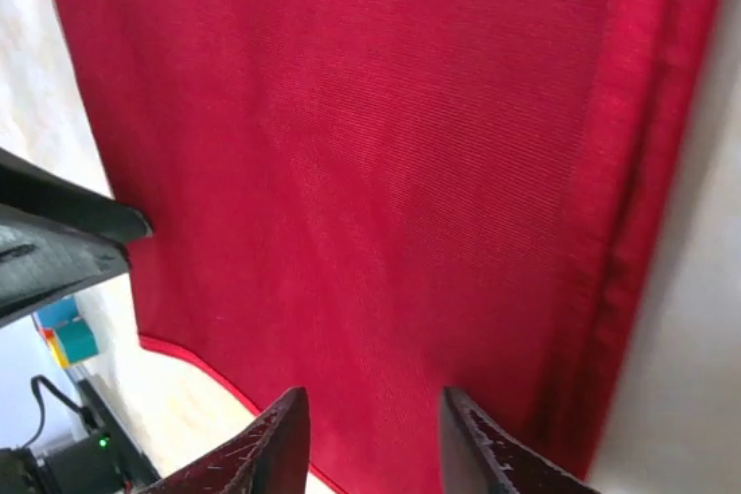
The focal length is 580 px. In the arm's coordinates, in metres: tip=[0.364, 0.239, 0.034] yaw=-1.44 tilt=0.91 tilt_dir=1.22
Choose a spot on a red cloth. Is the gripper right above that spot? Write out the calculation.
Red cloth: pixel (387, 154)
Going straight down, the gripper lands at: (413, 379)
Offset right in the image ≈ -0.007 m
Offset up in the image ≈ 0.058 m
Image right, in the arm's axes = (cos(yaw), sin(yaw)) = (cos(-1.44), sin(-1.44)) = (0.130, -0.991)
Image up, in the arm's axes = (-sin(yaw), cos(yaw)) = (0.991, 0.130)
Move = offset right * image right + offset up * image up = -0.007 * (0.130, -0.991) + 0.058 * (0.991, 0.130) = (0.057, 0.014) m
Goal = tip + move = (0.364, 0.239) + (0.057, 0.014) = (0.421, 0.253) m
Distance to move = sqrt(0.057^2 + 0.014^2) = 0.059 m
Lined up (within 0.02 m)? 0.059 >= 0.02, so no
